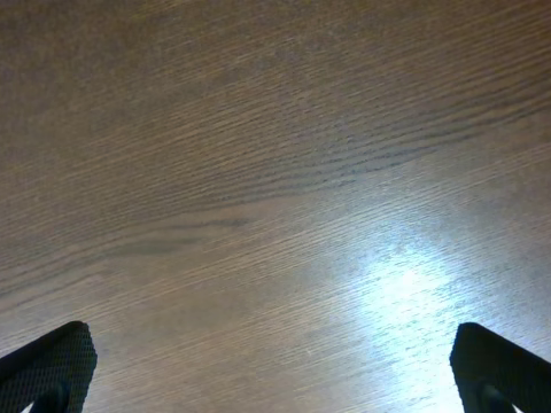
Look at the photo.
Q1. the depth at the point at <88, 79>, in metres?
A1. 0.215 metres

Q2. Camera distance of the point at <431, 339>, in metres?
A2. 0.294 metres

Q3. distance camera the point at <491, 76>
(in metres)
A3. 0.239 metres

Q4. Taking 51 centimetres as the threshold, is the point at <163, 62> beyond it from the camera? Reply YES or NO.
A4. NO

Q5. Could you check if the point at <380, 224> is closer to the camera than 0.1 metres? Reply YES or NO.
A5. NO

